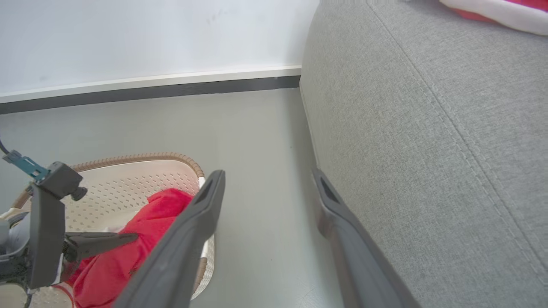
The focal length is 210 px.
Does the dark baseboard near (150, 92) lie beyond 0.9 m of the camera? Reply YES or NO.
NO

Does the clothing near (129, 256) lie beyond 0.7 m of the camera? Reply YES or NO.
NO

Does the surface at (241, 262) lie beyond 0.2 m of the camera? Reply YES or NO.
YES

